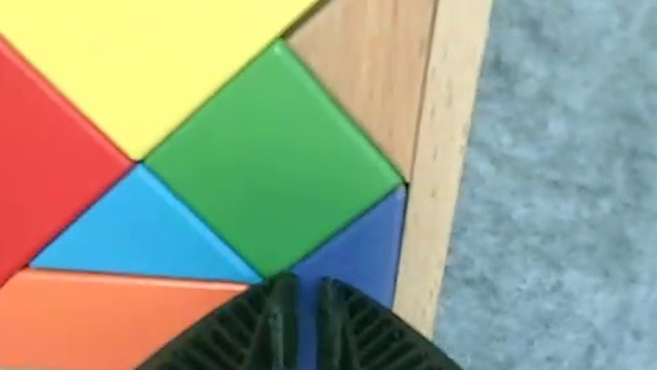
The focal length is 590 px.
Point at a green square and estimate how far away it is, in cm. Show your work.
Location: (270, 163)
Edges: (211, 99), (330, 235)
Size in pixels = √((330 − 211)² + (235 − 99)²) = 181 px
True size ≈ 3.5 cm
Distance = focal length × true size ÷ size in pixels = 590 × 3.5 ÷ 181 = 11.4 cm
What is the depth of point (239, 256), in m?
0.121
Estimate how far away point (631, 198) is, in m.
0.121
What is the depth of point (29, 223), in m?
0.117
